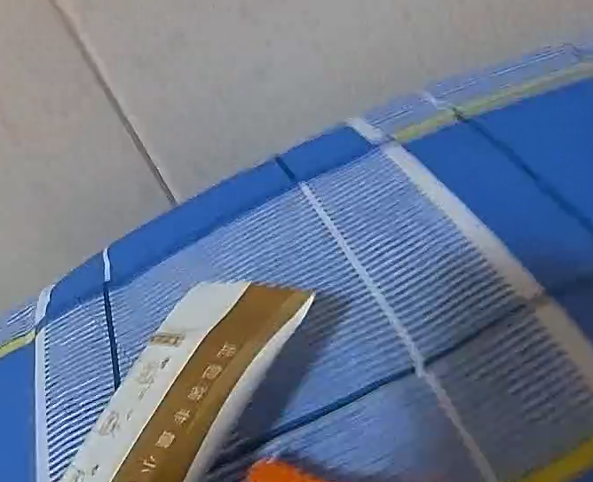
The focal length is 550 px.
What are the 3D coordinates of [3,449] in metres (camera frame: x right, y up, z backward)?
(-0.117, -0.076, -0.182)

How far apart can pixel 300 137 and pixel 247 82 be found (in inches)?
1.80

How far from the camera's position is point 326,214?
0.699 ft

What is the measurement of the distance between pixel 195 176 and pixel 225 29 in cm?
8.4

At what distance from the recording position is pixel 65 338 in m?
0.217

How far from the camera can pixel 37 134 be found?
0.258 metres

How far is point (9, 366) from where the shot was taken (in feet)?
0.724

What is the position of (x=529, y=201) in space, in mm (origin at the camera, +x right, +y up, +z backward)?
(81, 17, -182)

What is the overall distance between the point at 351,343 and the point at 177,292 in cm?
8.0

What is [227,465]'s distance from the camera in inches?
5.68

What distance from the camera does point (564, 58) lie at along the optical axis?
25.6 centimetres

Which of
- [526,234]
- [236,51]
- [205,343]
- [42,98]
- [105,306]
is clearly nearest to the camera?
[205,343]

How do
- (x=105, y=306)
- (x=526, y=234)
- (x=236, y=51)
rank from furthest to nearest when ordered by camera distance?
(x=236, y=51) → (x=105, y=306) → (x=526, y=234)

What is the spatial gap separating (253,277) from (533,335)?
10.2 centimetres

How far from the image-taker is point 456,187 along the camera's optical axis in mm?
199

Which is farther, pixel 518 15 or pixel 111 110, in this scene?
pixel 518 15

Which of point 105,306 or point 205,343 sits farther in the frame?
point 105,306

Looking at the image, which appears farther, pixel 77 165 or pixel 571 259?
pixel 77 165

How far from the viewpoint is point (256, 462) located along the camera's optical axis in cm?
13.8

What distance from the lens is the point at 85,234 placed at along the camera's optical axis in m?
0.295

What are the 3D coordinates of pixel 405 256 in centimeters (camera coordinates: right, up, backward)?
(3.6, -0.5, -18.1)

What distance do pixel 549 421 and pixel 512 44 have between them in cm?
26.9

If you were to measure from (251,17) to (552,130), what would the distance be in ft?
0.503
